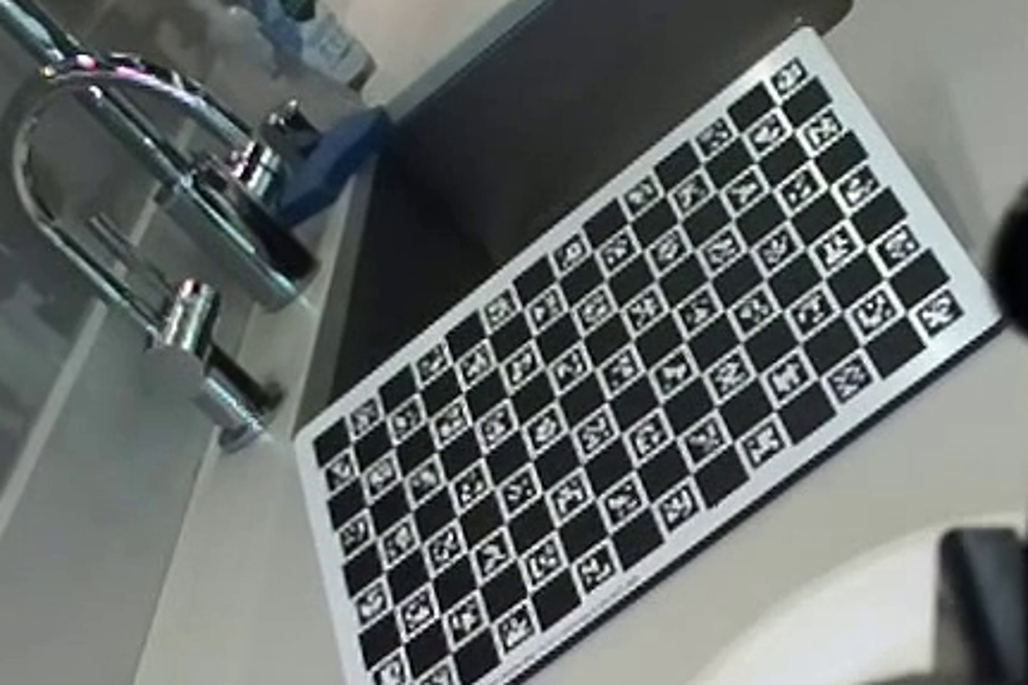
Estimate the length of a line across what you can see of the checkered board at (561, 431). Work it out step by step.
True size ≈ 29.7 cm
Opposite edges: (330, 603), (907, 175)
Size in the image = √((907 − 330)² + (603 − 175)²) = 718 px
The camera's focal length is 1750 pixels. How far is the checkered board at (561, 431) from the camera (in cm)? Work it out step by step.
Depth = focal length × true size ÷ size in the image = 1750 × 29.7 ÷ 718 = 72.4 cm
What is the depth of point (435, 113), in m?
1.496
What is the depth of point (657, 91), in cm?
147.1
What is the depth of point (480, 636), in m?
0.676
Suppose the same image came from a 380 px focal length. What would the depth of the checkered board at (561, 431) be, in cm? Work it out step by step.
Depth = focal length × true size ÷ size in the image = 380 × 29.7 ÷ 718 = 15.7 cm
